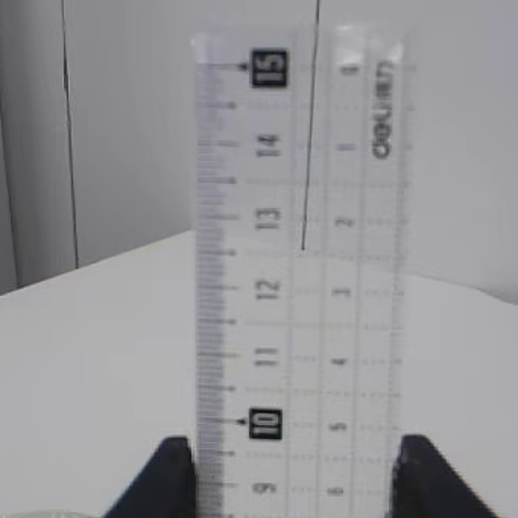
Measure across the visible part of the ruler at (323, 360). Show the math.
Real span ≈ 2.9 cm
Edges: (196, 362), (398, 360)
Span in pixels = √((398 - 196)² + (362 - 360)²) = 202 px
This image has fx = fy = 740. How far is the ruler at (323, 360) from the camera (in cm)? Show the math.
Distance = focal length · real span / span in pixels = 740 · 2.9 / 202 = 10.6 cm
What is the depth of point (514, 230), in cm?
81.9
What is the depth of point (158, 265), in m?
0.907
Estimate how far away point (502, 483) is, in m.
0.510
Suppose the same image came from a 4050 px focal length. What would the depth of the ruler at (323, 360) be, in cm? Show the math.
Distance = focal length · real span / span in pixels = 4050 · 2.9 / 202 = 58.1 cm
